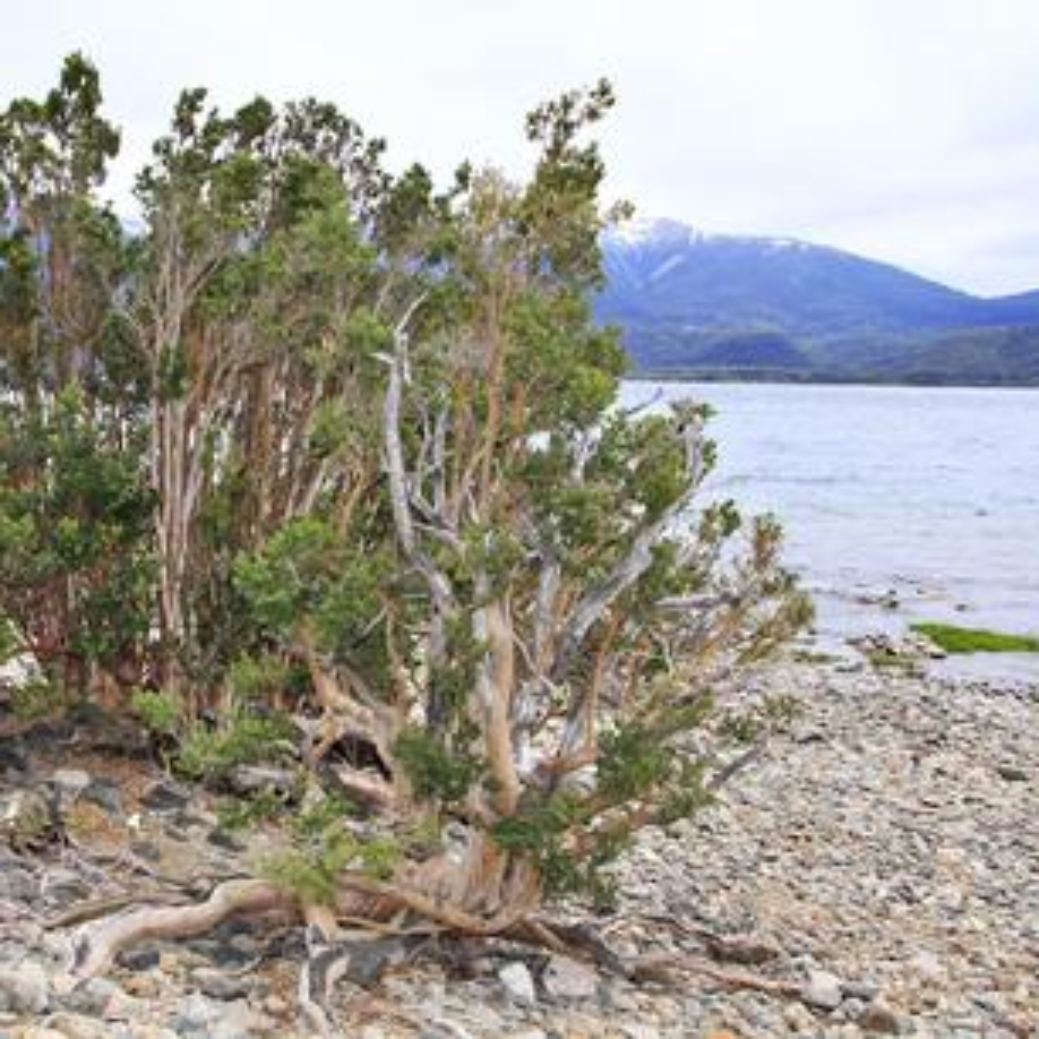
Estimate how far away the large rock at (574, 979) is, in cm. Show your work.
Opposite edges: (540, 978), (600, 979)
Real size ≈ 40.7 cm
Apparent size = √((600 - 540)² + (979 - 978)²) = 60 px
Focal length ≈ 1370 px
Depth = focal length × real size / apparent size = 1370 × 40.7 / 60 = 929.3 cm
